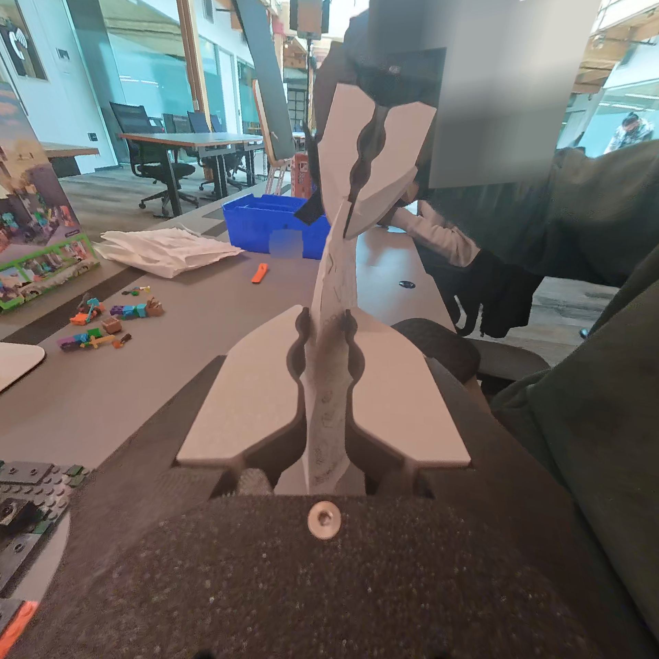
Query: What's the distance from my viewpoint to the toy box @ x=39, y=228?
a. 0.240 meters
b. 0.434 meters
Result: b
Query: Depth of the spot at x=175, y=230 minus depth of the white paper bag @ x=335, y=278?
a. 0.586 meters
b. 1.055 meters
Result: a
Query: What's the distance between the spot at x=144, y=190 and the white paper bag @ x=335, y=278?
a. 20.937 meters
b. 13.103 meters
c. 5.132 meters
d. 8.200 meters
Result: c
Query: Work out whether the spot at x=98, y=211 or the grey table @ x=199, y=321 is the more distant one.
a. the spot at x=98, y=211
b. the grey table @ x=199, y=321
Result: a
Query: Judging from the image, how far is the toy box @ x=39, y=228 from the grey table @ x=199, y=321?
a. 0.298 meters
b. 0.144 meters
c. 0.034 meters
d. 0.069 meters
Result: a
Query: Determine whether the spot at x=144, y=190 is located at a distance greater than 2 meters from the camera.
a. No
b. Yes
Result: b
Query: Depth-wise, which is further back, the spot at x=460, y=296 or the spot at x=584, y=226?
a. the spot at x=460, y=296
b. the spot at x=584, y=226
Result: a
